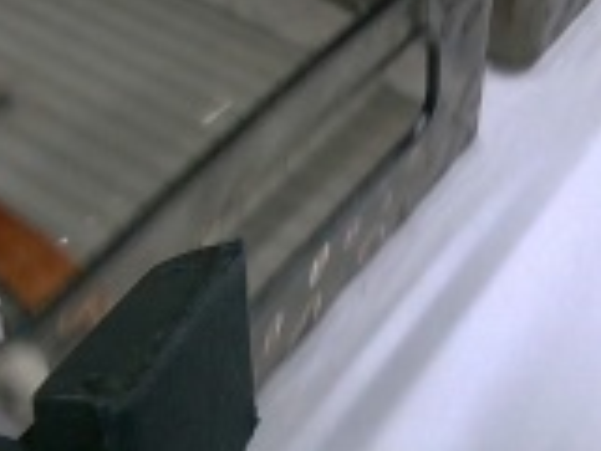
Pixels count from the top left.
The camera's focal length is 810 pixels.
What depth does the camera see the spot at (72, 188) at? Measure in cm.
24cm.

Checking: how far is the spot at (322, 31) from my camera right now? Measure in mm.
267mm.

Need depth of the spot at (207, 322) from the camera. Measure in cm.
9cm.

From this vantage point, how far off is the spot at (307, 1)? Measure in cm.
26cm.

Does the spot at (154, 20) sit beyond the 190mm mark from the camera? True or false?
True.

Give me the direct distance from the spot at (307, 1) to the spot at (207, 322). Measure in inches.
8in.

